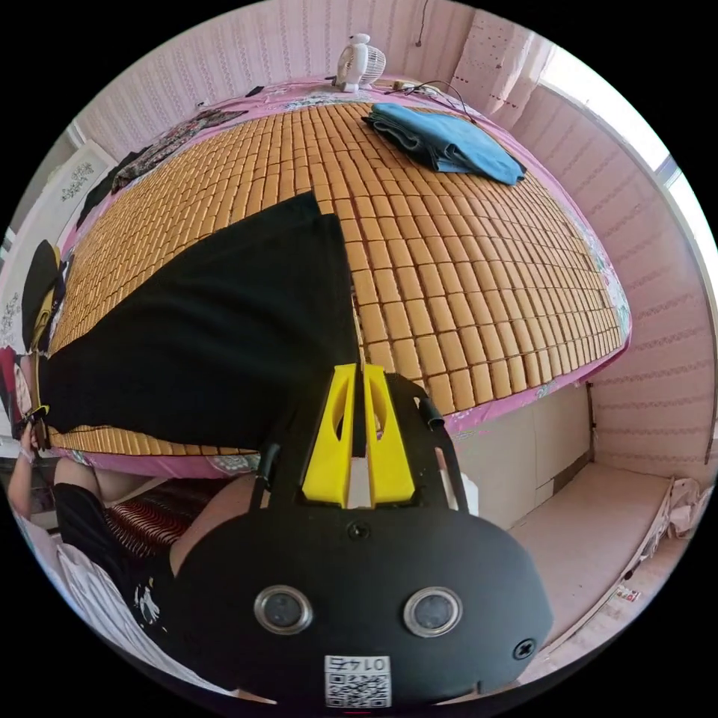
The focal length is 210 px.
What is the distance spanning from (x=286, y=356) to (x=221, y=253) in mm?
143

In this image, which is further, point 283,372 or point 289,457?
point 283,372

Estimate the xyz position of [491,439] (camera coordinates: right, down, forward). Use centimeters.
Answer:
(49.4, 27.8, 67.2)

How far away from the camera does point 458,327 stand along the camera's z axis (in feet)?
0.587

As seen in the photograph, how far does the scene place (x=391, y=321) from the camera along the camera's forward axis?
17.9 centimetres

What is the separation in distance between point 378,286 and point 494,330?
0.120 metres

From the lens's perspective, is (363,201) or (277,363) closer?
(277,363)

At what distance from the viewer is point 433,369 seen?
17.1 cm

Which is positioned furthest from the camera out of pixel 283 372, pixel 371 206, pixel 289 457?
pixel 371 206

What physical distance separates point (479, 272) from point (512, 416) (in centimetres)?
75.5

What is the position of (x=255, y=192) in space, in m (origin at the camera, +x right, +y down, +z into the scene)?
(-0.142, -0.234, 0.206)

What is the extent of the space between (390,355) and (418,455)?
113 mm

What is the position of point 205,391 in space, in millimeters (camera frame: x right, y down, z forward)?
(-141, 24, 160)

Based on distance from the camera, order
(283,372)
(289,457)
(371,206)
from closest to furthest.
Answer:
(289,457)
(283,372)
(371,206)

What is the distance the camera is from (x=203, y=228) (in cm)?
19.4

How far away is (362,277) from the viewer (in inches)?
7.25

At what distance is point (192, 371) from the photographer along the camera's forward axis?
16.0cm

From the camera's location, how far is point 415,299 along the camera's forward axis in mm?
184

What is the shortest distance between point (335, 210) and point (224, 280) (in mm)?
142

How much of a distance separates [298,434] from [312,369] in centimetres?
9.8

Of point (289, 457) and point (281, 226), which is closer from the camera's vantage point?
point (289, 457)

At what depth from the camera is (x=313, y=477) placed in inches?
2.43

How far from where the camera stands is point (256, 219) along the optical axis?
0.615 feet
